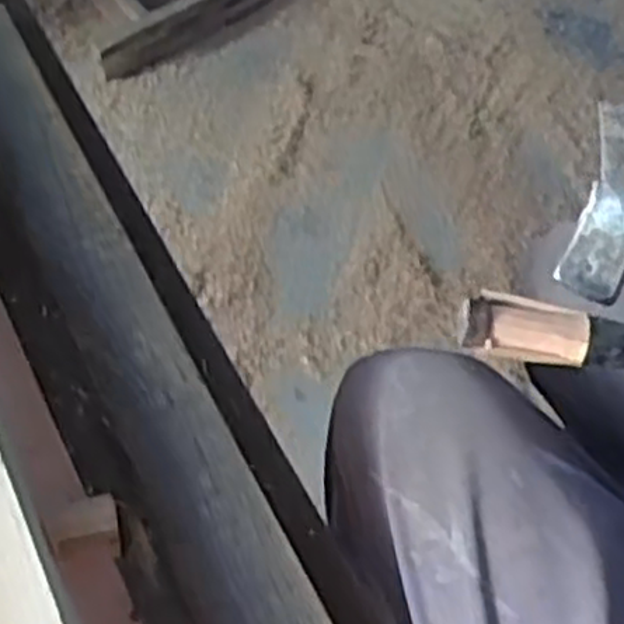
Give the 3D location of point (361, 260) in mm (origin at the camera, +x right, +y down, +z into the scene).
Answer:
(63, -66, 1276)

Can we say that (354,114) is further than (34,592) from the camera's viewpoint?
Yes

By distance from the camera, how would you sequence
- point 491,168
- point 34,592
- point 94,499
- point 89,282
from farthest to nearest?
point 491,168, point 89,282, point 94,499, point 34,592

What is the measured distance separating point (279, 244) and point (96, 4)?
0.52 m

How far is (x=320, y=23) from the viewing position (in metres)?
1.53

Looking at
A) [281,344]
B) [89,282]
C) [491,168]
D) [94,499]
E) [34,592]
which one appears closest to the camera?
[34,592]

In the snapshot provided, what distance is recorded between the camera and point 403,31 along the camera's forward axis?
1.49 metres

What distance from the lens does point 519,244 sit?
128.2cm

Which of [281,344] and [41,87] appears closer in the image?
[41,87]

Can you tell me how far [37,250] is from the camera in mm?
611

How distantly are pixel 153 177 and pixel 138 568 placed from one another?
894mm

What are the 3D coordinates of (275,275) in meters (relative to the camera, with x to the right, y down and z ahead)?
(-0.046, -0.046, 1.263)

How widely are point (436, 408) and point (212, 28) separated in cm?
106.4

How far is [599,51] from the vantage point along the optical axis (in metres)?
1.47

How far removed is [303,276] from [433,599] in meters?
0.79

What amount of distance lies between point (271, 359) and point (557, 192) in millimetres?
447

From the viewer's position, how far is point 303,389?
1.17 m

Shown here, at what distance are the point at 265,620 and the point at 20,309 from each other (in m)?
0.24

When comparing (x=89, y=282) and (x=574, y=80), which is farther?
(x=574, y=80)

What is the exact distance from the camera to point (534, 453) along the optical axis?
1.734 ft

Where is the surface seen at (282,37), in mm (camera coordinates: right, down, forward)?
(-45, -418, 1505)

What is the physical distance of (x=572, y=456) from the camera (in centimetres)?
53.6

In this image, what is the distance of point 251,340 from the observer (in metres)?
1.22
